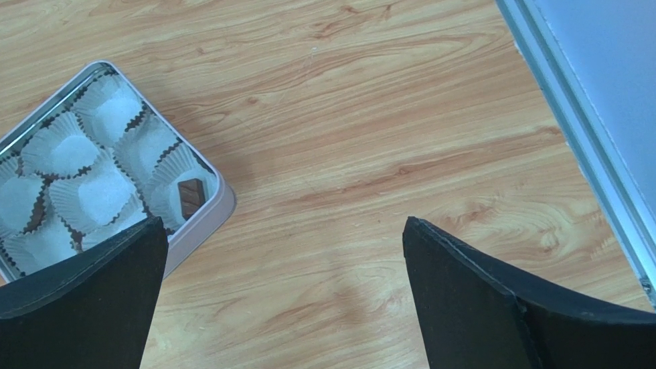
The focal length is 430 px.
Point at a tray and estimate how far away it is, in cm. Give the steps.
Pixel: (92, 168)
Opposite edges: (3, 276), (174, 129)
Apparent size = sqrt((174 - 3)^2 + (276 - 129)^2) = 225 px
Real size ≈ 18.5 cm
Depth = focal length * real size / apparent size = 430 * 18.5 / 225 = 35.4 cm
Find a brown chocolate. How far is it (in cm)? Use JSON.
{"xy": [191, 188], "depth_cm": 39.0}
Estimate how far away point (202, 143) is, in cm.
42.1
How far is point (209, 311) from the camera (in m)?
0.372
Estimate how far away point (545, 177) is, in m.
0.374
